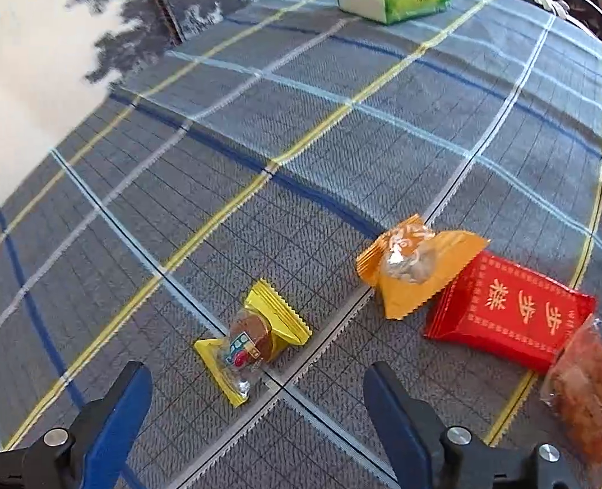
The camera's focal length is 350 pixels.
Q1. Compare the spot at pixel column 114, row 32 with the spot at pixel column 533, row 167: which one is closer to the camera? Use a full sentence.
A1. Between the spot at pixel column 114, row 32 and the spot at pixel column 533, row 167, the one more in the foreground is the spot at pixel column 533, row 167.

Q2. Which has the larger depth value, the spot at pixel column 373, row 443 or the spot at pixel column 68, row 392? Use a full sentence.
A2. Between the spot at pixel column 373, row 443 and the spot at pixel column 68, row 392, the greater distance from the camera belongs to the spot at pixel column 68, row 392.

Q3. What's the distance from my viewpoint to the spot at pixel column 316, row 294? Use a full sentence.
A3. As far as I can tell, the spot at pixel column 316, row 294 is 0.195 m from the camera.

Q4. i need the depth for the spot at pixel column 221, row 219
Use a full sentence.
A4. The image puts the spot at pixel column 221, row 219 at a depth of 0.232 m.

Q5. How far is the spot at pixel column 242, row 277 from me, looking through this camera? Use a full sentence.
A5. The camera is separated from the spot at pixel column 242, row 277 by 0.207 m.

